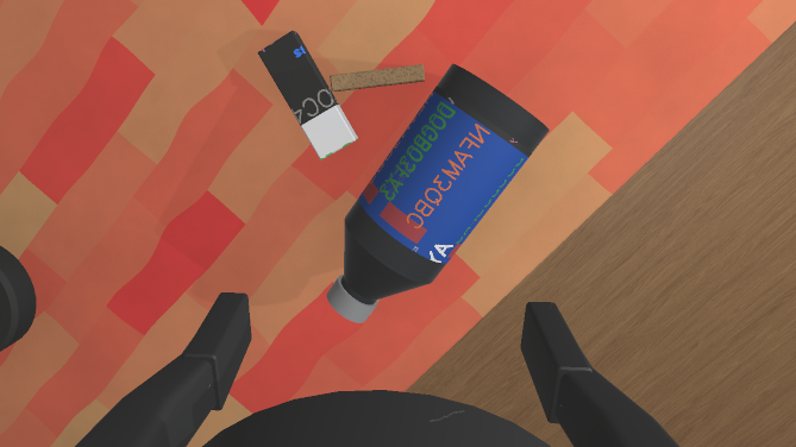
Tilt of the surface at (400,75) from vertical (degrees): 89°
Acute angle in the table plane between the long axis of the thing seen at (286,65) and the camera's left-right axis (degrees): 61°
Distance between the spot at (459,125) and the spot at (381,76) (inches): 2.4 in
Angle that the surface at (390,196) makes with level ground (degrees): 37°
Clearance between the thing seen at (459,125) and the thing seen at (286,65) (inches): 1.0 in
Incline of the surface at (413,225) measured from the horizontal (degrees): 2°
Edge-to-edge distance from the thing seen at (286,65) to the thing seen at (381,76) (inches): 0.2 in
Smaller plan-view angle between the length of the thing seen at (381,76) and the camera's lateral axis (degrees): 6°
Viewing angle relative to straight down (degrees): 16°
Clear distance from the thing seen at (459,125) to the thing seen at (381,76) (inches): 0.3 in
